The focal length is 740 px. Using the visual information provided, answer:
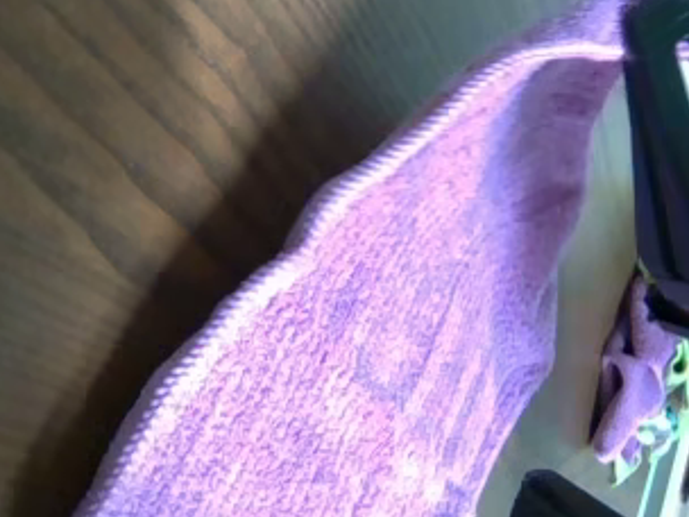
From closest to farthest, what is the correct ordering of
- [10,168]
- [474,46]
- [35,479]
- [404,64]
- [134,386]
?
1. [10,168]
2. [35,479]
3. [134,386]
4. [404,64]
5. [474,46]

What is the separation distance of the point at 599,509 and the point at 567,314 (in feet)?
1.539

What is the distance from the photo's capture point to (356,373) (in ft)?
0.900

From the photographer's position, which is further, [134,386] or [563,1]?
[563,1]

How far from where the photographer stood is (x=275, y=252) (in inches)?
9.02

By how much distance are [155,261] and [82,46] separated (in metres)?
0.057

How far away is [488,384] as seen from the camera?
0.383m

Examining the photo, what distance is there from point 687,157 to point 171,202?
0.137 meters

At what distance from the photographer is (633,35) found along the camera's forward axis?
0.718 ft

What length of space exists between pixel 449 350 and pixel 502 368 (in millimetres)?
66

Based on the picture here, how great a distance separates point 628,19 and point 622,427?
0.498 metres

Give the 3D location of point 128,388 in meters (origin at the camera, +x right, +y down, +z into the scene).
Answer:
(-0.056, 0.034, 0.185)

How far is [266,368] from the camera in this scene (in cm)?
23.0

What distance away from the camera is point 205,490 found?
0.214 meters

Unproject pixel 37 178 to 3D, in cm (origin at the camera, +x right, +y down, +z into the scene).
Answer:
(-6.6, -1.7, 15.0)

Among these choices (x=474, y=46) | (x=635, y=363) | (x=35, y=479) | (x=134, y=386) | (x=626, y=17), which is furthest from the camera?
(x=635, y=363)

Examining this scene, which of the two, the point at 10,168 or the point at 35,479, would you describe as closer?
the point at 10,168

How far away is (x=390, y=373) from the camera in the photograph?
0.296m

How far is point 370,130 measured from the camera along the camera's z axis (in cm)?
26.4

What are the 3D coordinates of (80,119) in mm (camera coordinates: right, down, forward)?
(-59, -31, 156)

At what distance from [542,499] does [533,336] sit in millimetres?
333

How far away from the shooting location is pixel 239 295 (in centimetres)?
20.3

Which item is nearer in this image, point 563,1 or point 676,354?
point 563,1
